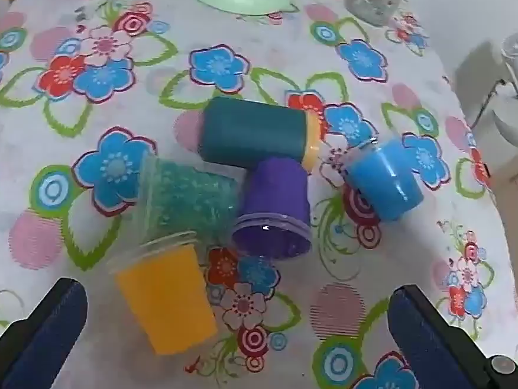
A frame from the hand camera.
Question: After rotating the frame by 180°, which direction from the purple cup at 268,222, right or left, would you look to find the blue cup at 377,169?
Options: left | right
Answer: left

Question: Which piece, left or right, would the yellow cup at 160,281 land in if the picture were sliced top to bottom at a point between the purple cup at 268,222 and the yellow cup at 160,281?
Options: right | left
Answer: left

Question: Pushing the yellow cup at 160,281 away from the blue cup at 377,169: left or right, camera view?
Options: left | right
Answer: left

